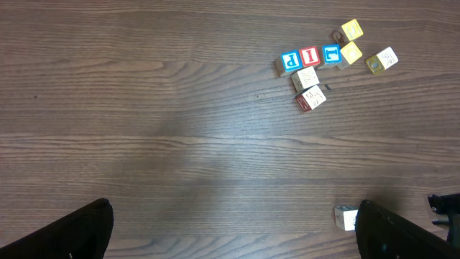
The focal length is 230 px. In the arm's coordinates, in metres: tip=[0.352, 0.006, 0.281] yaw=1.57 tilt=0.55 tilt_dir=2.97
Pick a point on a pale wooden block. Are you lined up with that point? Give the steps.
Pale wooden block: at (346, 212)
Where the gripper would land: (210, 165)
Gap right in the picture: about 0.214 m
Gap up in the picture: about -0.071 m
Picture right, in the arm's axes = (cos(yaw), sin(yaw)) = (cos(1.57), sin(1.57)) = (0.001, 1.000)
Picture up, in the arm's axes = (-sin(yaw), cos(yaw)) = (-1.000, 0.001)
Move = gap right * picture right + gap up * picture up = 0.214 * (0.001, 1.000) + (-0.071) * (-1.000, 0.001) = (0.071, 0.214) m
Goal = tip + move = (0.352, 0.006) + (0.071, 0.214) = (0.423, 0.220) m
Distance to move = sqrt(0.071^2 + 0.214^2) = 0.225 m
Lined up (within 0.02 m)? 0.225 >= 0.02, so no
